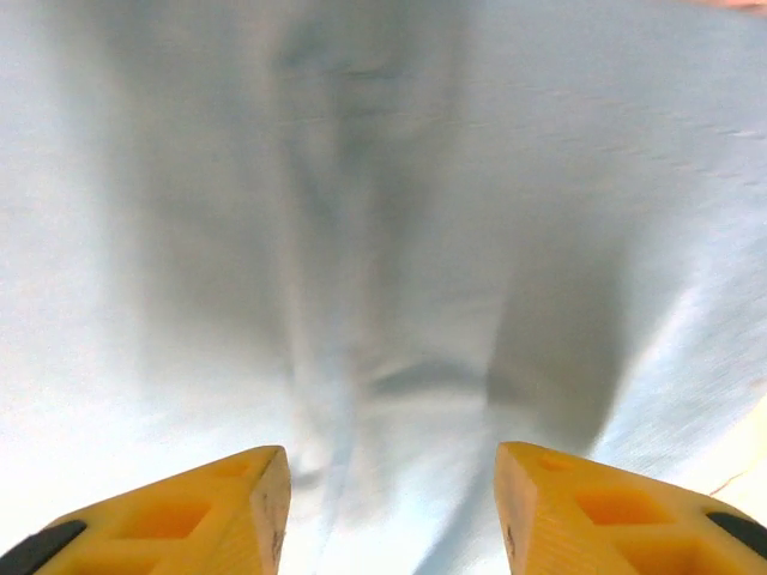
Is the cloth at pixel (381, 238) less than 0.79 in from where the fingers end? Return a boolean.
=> False
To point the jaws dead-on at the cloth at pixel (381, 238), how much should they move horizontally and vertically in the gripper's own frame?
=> Left: 0.1 in / up: 1.6 in
